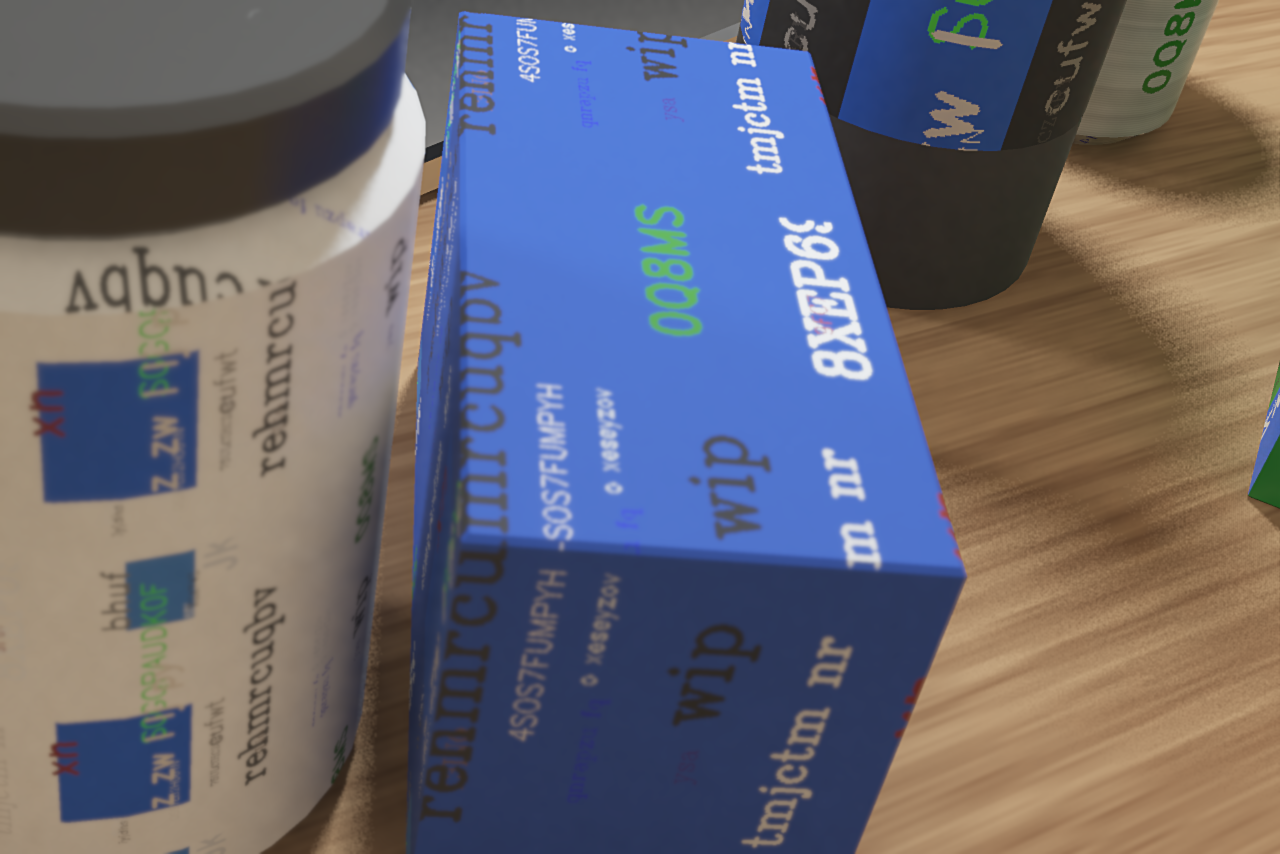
Q: What's the range from the camera to the box at [658, 463] in millimetres? Leave out the unit.
A: 218
Q: What's the camera depth reading for the point at [397, 139] in millimetres? Leave out the unit.
A: 203
Q: Need depth of the point at [1195, 515] from the camera. (Unit: millimetres) Leave out the unit.
A: 349
Q: How far does the camera sit from the point at [100, 829] in millimetres? Leave out the unit.
A: 227
